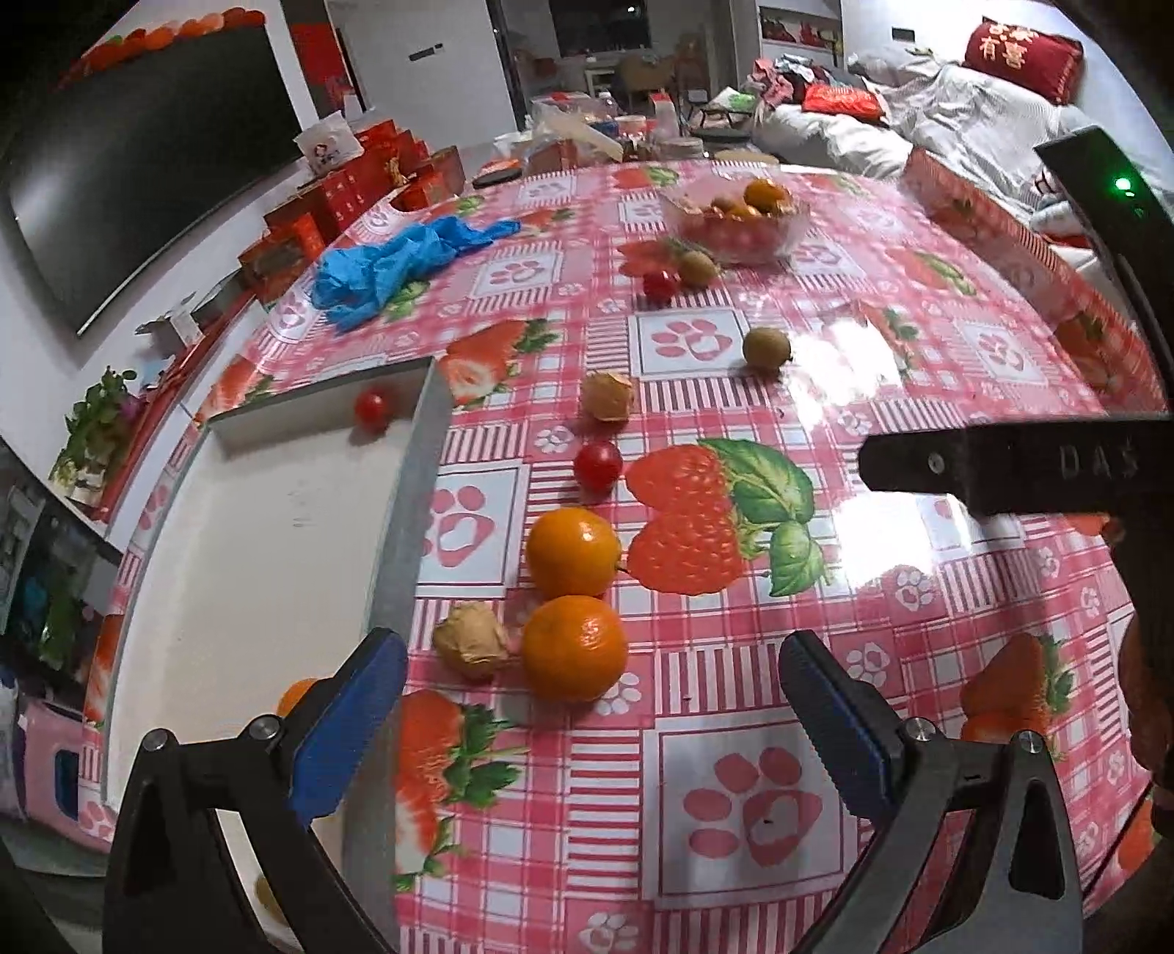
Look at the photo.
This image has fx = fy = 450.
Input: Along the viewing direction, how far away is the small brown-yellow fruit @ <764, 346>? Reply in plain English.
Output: Along the camera's viewing axis, the small brown-yellow fruit @ <764, 346> is 0.219 meters out.
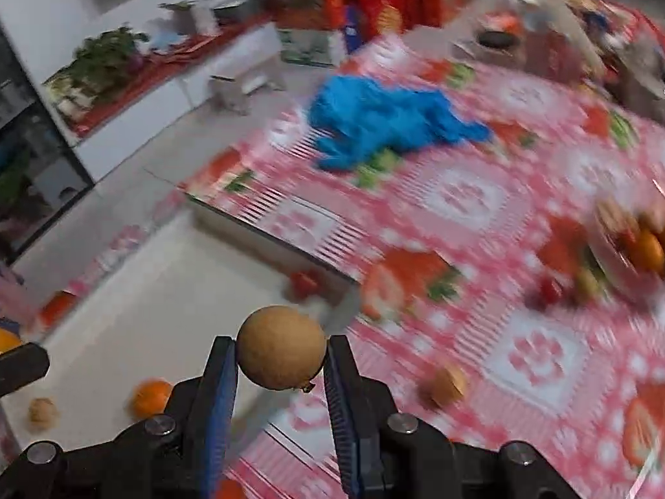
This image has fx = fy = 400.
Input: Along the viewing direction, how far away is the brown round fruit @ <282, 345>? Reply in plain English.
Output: Along the camera's viewing axis, the brown round fruit @ <282, 345> is 0.109 meters out.
